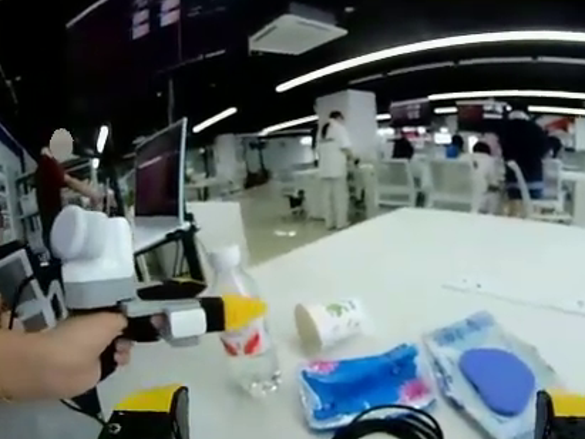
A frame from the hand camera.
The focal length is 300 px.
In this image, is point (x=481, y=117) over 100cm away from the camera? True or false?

True.

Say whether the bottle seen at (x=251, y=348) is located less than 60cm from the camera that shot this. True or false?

True.

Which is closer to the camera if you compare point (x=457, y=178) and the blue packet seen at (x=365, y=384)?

It looks like the blue packet seen at (x=365, y=384) is nearer.

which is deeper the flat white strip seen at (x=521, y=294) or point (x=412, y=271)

Point (x=412, y=271), by depth.

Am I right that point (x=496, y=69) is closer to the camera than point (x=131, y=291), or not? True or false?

False.

